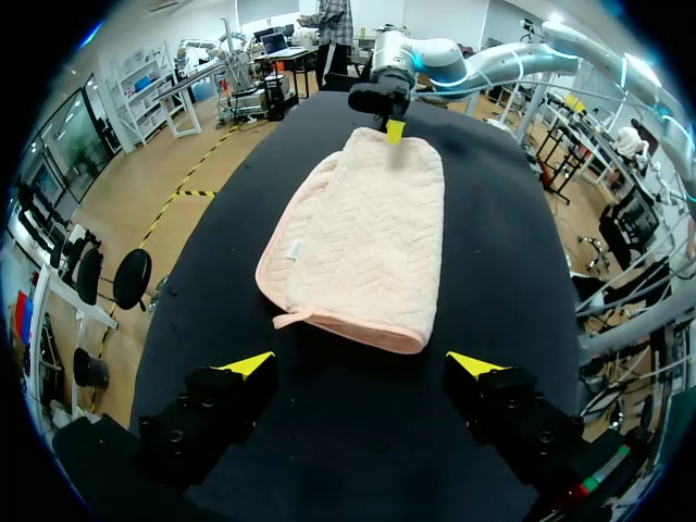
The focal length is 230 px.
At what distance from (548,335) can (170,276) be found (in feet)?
1.88

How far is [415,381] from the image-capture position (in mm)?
223

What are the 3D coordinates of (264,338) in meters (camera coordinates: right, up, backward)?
(-0.103, -0.078, -0.236)

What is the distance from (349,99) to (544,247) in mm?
449

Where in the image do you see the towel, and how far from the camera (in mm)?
(364,245), 265 mm

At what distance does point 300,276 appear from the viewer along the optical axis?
0.24 meters

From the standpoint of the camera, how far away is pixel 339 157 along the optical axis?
0.35 meters

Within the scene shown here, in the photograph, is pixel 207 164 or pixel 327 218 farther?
pixel 207 164

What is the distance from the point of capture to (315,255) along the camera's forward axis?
25.7 cm

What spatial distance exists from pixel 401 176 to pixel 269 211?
20.6 cm

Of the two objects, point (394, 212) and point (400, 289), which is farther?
point (394, 212)

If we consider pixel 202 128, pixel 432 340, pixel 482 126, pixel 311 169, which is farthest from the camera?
pixel 202 128

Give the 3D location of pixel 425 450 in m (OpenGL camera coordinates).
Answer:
(0.074, -0.196, -0.183)

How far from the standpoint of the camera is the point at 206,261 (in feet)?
0.91

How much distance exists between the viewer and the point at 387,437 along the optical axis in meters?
0.19

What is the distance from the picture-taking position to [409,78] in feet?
1.10

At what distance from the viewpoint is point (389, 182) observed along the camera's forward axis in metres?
0.32

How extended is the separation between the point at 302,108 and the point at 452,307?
2.001 feet
